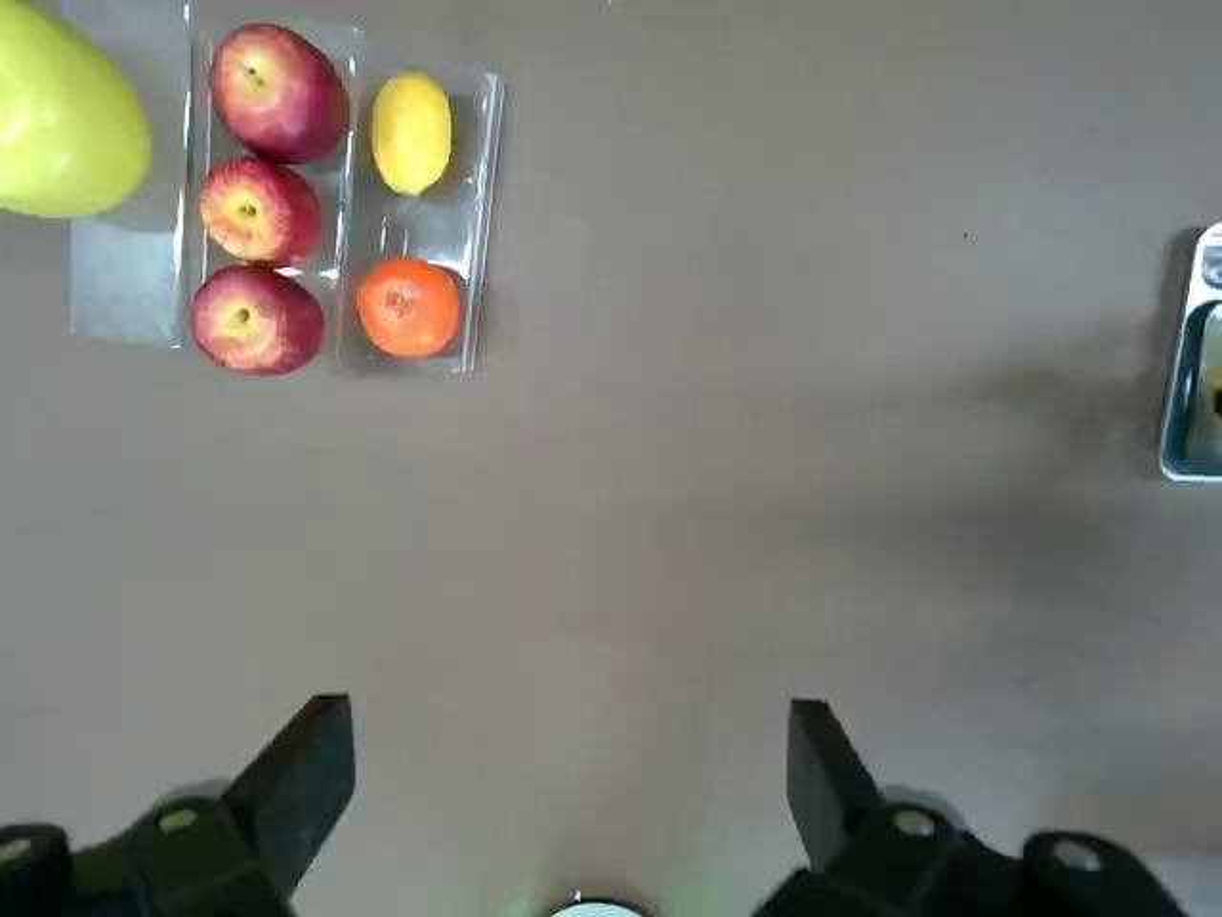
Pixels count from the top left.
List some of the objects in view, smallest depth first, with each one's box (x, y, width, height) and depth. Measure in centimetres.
1. red apple: [210, 23, 139, 139]; 48.3 cm
2. red apple: [200, 157, 121, 109]; 50.9 cm
3. red apple: [191, 266, 134, 108]; 51.7 cm
4. yellow lemon: [370, 73, 83, 122]; 52.5 cm
5. clear plastic tray: [338, 48, 166, 326]; 60.3 cm
6. clear plastic tray: [181, 19, 184, 325]; 61.0 cm
7. clear plastic tray: [63, 0, 128, 348]; 61.2 cm

